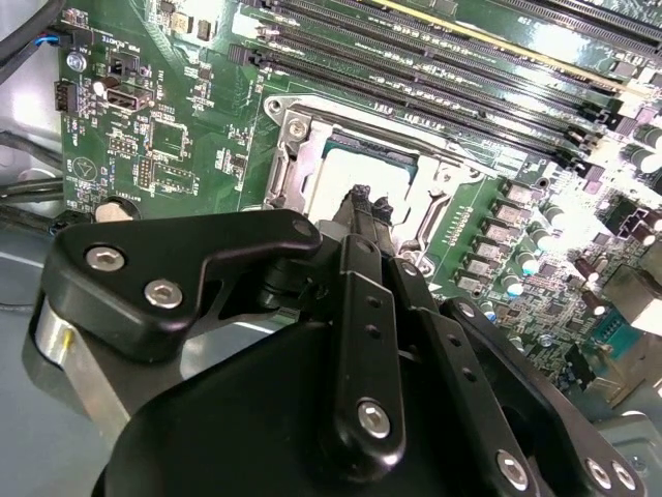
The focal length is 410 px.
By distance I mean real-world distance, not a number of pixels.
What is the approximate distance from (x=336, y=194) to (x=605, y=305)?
14.8cm

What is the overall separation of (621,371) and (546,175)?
0.116 meters

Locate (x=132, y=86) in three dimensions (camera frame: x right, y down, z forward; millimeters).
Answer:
(-86, -70, 179)

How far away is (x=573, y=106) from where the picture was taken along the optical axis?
0.545ft

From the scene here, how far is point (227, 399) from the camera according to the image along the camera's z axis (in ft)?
0.208

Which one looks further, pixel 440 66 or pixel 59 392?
pixel 440 66

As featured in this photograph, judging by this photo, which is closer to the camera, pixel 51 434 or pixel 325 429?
pixel 325 429

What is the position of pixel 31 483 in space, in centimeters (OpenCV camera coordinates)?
(-10.4, 8.3, 14.2)

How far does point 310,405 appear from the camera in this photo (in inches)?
2.71

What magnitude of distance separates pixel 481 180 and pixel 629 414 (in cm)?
14.1

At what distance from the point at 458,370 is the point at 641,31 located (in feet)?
0.488

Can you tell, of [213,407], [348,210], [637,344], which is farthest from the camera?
[637,344]

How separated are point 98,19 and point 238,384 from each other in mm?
174

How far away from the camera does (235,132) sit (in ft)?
0.612

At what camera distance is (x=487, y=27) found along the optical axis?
0.513 ft

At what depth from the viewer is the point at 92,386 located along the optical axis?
68 millimetres

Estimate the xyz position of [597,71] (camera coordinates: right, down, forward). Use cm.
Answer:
(10.6, -6.9, 16.1)

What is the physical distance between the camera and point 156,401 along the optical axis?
0.194ft

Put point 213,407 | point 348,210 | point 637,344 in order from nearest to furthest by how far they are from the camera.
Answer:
point 213,407, point 348,210, point 637,344

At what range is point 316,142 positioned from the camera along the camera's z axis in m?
0.179

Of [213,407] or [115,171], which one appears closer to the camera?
[213,407]

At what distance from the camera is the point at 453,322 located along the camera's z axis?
0.100 m

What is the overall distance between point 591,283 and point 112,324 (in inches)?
8.72
